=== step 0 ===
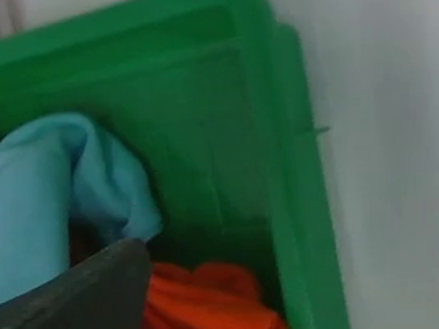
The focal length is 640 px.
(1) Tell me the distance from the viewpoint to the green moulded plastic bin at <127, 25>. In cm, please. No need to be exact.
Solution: Estimated at 28cm.
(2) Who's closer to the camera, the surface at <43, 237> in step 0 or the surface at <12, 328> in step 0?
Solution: Should be the surface at <12, 328> in step 0.
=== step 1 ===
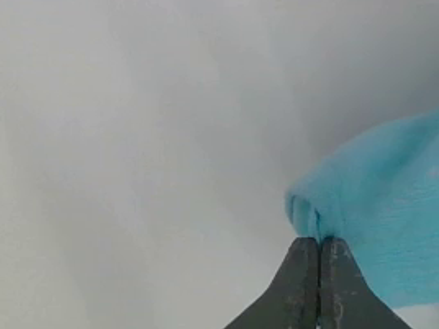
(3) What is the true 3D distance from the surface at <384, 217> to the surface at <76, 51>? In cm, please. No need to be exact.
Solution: Somewhere around 21cm.
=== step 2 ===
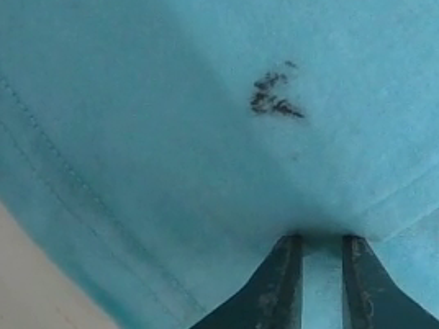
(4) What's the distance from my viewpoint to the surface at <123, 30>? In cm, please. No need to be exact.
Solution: It's roughly 14cm from the lens.
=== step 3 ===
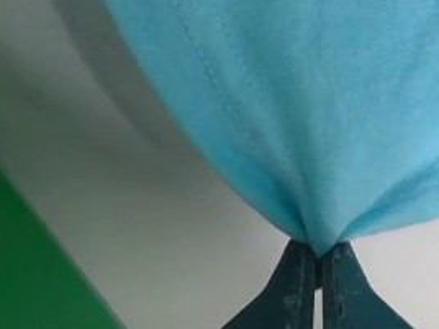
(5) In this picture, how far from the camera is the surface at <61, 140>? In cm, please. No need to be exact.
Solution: Somewhere near 16cm.
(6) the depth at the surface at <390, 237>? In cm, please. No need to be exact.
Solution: It's about 16cm away.
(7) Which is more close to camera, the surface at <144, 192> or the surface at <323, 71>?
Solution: That would be the surface at <323, 71>.
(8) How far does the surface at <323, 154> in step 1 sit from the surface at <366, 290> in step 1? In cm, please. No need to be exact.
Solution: Just about 21cm.
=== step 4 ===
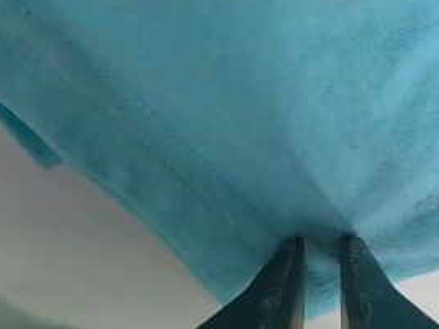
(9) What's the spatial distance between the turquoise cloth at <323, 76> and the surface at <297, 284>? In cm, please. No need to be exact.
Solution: ~4cm
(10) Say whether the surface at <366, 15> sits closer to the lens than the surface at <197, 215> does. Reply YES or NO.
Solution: YES
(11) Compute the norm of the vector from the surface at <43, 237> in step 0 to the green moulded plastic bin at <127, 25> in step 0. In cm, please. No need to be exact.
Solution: I get 10cm.
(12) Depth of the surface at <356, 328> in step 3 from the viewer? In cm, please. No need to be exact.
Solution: The surface at <356, 328> in step 3 sits about 9cm away.
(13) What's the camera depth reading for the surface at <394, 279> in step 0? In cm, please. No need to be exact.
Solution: That's 27cm.
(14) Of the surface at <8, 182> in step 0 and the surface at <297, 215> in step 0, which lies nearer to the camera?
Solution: Pretty sure it's the surface at <297, 215> in step 0.
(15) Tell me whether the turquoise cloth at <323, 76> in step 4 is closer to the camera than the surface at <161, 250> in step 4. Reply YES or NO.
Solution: YES
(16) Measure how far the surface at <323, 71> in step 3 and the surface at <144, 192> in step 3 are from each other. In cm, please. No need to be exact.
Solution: ~6cm
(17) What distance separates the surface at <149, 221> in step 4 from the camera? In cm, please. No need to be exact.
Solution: Roughly 15cm.
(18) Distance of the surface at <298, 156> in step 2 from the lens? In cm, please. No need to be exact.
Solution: 14cm from the camera.
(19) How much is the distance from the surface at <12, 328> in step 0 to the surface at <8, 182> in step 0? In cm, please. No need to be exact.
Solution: Around 21cm.
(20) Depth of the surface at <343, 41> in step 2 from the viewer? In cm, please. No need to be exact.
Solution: Around 13cm.
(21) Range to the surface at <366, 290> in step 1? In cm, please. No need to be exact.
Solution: The camera is 10cm from the surface at <366, 290> in step 1.
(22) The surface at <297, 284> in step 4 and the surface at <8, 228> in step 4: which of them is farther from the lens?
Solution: The more distant is the surface at <8, 228> in step 4.
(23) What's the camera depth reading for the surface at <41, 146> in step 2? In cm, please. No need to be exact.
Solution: That's 15cm.
